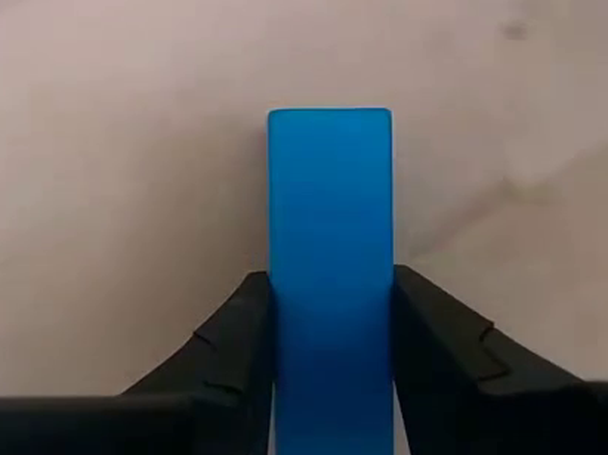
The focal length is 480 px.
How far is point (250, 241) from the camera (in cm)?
11.3
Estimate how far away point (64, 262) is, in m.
0.11
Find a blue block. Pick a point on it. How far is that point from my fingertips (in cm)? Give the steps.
Where the fingertips would meet: at (314, 299), depth ≈ 11.0 cm
Blue block: at (330, 144), depth ≈ 9.1 cm
Ahead = object depth − fingertip depth = 9.1 − 11.0 = -1.9 cm
Right of the fingertips ≈ 0.1 cm
Down from the fingertips ≈ -3.3 cm
Distance = √(ahead² + right² + down²) = √((-1.9)² + 0.1² + (-3.3)²) = 3.8 cm
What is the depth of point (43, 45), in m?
0.10
